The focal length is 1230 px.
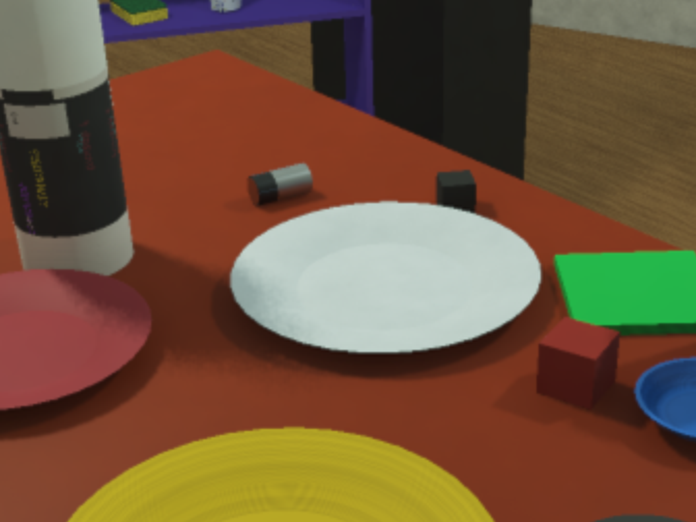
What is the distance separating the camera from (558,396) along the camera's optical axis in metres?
0.783

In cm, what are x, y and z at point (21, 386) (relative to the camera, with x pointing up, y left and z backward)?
(-8.3, 21.7, -81.0)

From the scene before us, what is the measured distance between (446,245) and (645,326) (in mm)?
179

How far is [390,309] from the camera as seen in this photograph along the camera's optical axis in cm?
88.2

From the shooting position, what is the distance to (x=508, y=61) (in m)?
2.769

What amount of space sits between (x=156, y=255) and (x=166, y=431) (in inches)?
9.46

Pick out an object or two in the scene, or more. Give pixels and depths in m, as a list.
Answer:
- plate (386,276): 0.925 m
- bottle (46,77): 0.864 m
- tile (641,293): 0.882 m

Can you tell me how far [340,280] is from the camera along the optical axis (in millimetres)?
922

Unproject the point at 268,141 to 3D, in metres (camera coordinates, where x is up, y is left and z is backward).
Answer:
(0.112, 0.075, -1.171)

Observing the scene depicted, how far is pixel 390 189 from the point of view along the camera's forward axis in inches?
42.06

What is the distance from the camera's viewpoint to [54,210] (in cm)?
91.1

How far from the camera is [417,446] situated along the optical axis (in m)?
0.746

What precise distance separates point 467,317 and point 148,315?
0.730ft

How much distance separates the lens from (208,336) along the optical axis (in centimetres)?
86.6
